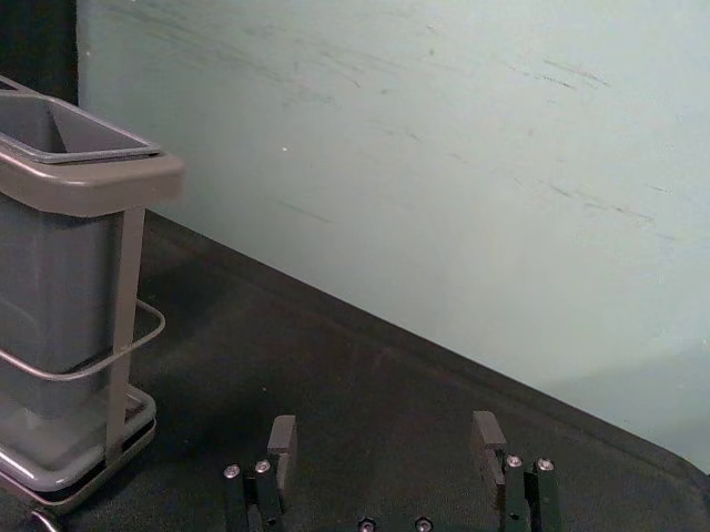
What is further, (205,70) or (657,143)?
(205,70)

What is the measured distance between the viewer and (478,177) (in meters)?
0.65

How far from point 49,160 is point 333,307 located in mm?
307

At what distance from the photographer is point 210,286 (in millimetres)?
389

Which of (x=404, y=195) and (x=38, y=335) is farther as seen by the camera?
(x=404, y=195)

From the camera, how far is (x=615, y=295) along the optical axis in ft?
2.13

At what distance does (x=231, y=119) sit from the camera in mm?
744

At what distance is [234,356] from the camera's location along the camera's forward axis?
32.8 centimetres

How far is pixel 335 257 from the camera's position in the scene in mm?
776

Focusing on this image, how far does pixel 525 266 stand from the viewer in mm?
676

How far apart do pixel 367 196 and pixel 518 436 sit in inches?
18.20

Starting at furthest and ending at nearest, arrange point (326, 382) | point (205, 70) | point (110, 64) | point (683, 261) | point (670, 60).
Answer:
point (110, 64) → point (205, 70) → point (683, 261) → point (670, 60) → point (326, 382)

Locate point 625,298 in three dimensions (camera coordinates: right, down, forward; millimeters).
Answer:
(403, 47, 645)

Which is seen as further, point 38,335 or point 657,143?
point 657,143

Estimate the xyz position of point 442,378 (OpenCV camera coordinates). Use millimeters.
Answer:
(76, 97, 379)

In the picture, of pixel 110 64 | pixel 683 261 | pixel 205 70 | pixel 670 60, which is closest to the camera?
pixel 670 60

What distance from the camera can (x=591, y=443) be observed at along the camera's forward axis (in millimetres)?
363

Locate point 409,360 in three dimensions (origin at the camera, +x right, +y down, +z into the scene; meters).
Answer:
(0.049, 0.083, 0.388)

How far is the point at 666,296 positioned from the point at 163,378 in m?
0.67

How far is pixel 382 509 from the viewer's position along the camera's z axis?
0.859 ft

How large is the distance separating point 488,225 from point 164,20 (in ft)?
2.06

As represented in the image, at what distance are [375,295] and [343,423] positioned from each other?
1.567 feet

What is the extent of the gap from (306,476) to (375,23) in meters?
0.60
